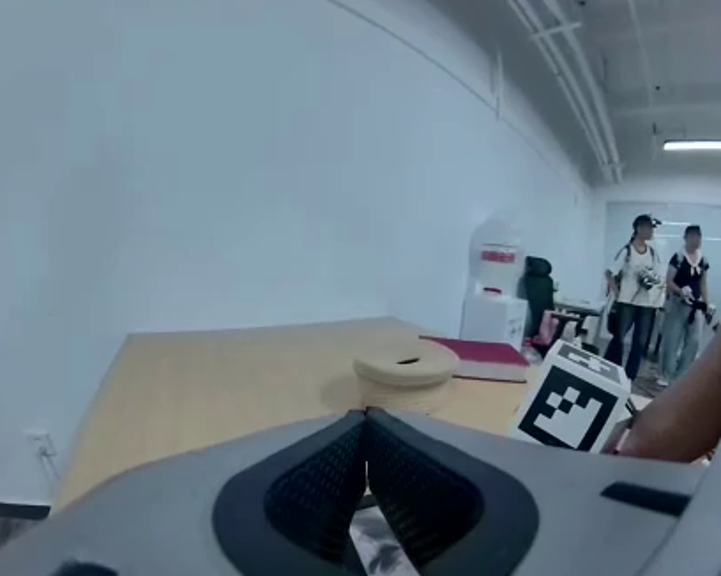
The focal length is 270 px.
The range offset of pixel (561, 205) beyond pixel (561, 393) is 249.5 cm.
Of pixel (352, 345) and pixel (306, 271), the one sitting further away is pixel (306, 271).
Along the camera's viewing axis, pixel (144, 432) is 30.2 cm out.
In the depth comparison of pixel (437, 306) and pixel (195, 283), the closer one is pixel (195, 283).
